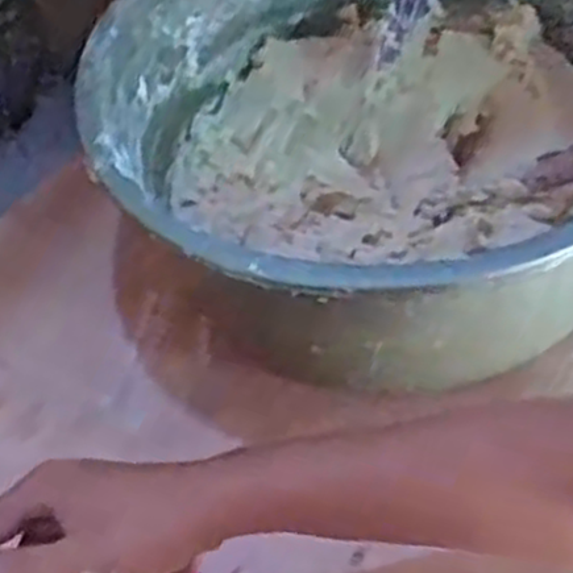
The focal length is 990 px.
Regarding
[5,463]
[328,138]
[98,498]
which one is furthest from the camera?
[328,138]

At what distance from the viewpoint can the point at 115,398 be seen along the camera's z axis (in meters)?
0.720

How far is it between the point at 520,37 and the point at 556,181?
0.181m

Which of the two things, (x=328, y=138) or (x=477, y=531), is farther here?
(x=328, y=138)

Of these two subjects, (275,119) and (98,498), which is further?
(275,119)

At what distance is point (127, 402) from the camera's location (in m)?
0.711

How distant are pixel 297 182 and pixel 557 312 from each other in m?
0.239

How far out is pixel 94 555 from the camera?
1.350ft

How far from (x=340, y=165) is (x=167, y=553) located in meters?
0.411

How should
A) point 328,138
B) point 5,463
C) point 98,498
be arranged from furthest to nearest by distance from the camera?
point 328,138, point 5,463, point 98,498

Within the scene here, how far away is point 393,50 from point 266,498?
1.327 feet

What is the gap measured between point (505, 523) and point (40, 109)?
775 mm

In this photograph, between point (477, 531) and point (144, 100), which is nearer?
point (477, 531)

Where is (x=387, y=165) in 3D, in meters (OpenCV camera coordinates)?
(0.076, -0.090, 0.750)

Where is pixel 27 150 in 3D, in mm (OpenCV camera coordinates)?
(-272, -141, 1055)

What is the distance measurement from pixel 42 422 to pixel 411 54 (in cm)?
38.1

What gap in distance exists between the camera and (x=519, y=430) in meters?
0.476

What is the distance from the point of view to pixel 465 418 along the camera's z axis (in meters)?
0.482

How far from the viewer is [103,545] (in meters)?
0.414

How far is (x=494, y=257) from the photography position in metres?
0.518

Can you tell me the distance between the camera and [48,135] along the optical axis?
106.3 cm

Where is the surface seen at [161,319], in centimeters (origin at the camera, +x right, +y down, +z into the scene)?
(-9.4, 2.5, 74.3)

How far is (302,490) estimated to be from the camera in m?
0.451
